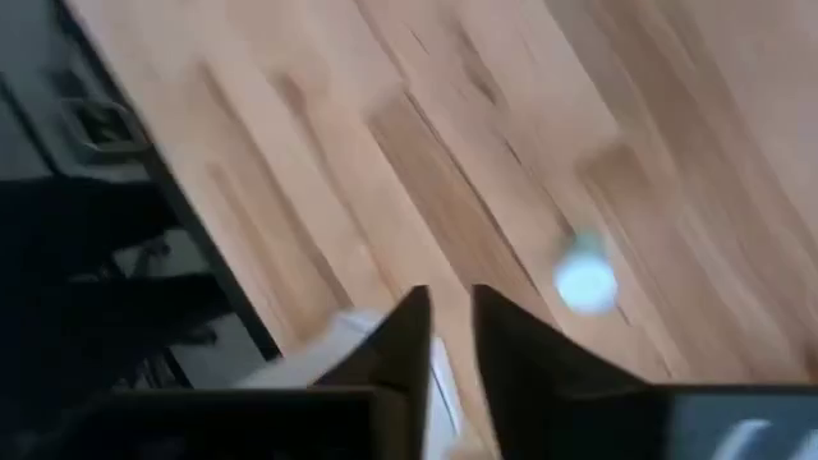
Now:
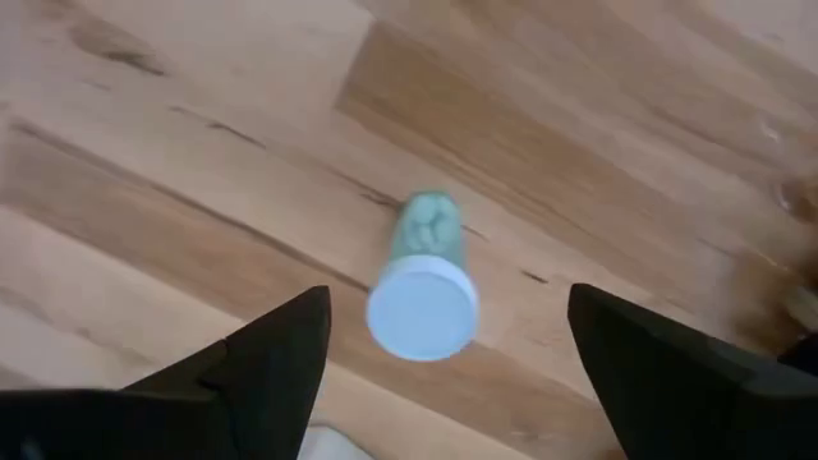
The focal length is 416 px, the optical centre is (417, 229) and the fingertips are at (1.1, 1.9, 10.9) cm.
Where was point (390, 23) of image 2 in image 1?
[630, 146]
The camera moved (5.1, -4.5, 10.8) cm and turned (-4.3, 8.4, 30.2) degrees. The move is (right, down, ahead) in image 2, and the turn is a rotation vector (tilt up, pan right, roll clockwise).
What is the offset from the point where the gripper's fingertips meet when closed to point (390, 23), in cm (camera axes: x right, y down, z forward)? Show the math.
Same point in image 1: (630, 146)
Lens distortion: small
Corrected for the turn = (630, 146) rotated by (4.3, -8.4, -30.2) degrees = (490, 41)
Disparity in x = 490 − 390 = 100 px
Pixels from centre = 490 − 417 = 73 px
Depth = (focal length × move right − pixels from centre × move ahead) / disparity = (416 × 5.1 − 73 × 10.8) / 100 = (2121.6 − 788.4) / 100 = 1333.2 / 100 = 13.3 cm
Right of the camera = (x − centre x) × depth / focal length = (390 − 417) × 13.3 / 416 = -0.9 cm
Down from the camera = (y − centre y) × depth / focal length = (23 − 229) × 13.3 / 416 = -6.6 cm
Offset = (right, down, depth) − fingertips = (-0.9, -6.6, 13.3) − (1.1, 1.9, 10.9) = (-2.0, -8.5, 2.4) cm
Would the fingertips close on that exact spot? no
